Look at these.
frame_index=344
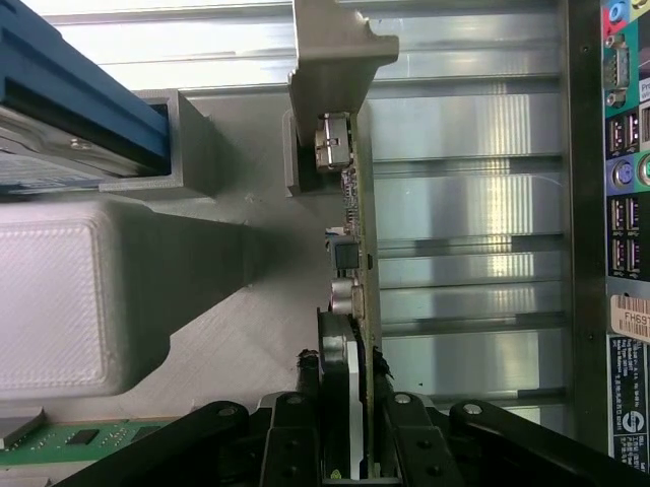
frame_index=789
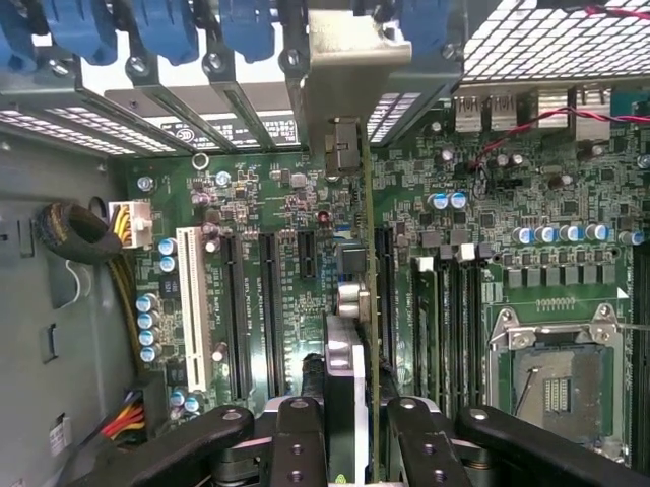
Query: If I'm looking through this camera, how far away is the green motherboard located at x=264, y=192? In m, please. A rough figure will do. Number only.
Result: 0.21
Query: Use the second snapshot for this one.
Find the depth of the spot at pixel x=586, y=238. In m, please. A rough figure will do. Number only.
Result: 0.22
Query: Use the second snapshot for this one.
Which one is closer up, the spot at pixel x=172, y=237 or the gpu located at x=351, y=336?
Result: gpu located at x=351, y=336
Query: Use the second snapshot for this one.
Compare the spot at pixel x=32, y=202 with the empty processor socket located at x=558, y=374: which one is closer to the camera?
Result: spot at pixel x=32, y=202
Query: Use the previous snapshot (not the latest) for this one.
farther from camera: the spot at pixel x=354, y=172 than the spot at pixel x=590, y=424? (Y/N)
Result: N.
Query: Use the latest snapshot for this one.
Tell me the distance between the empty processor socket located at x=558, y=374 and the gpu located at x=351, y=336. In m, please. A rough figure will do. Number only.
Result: 0.16
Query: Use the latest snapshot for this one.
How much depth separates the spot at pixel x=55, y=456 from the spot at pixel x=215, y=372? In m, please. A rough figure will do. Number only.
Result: 0.06
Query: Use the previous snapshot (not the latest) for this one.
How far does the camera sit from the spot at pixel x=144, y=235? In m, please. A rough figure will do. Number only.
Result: 0.06
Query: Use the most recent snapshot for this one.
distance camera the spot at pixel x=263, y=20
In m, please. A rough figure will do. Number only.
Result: 0.09
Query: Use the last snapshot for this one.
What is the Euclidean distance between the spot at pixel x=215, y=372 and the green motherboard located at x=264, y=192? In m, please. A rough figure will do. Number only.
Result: 0.10
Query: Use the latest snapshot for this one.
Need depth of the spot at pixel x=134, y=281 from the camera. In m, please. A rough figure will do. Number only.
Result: 0.22
